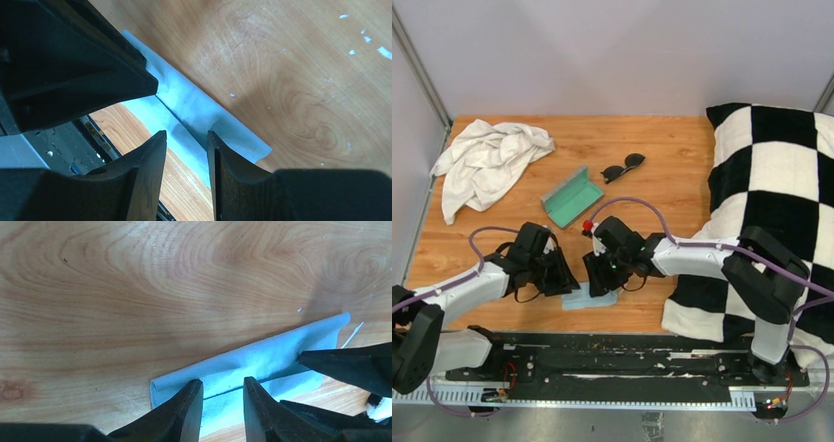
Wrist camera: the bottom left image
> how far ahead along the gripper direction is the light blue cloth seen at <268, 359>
About 2 cm, forward only.
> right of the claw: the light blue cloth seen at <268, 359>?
yep
